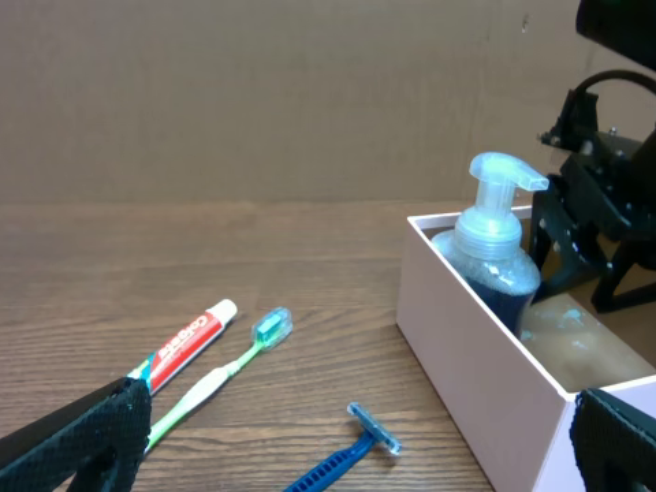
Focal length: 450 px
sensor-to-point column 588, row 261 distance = 231 mm
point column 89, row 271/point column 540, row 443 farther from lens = Point column 89, row 271
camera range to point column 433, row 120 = 571 mm
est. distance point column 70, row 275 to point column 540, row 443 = 441 mm
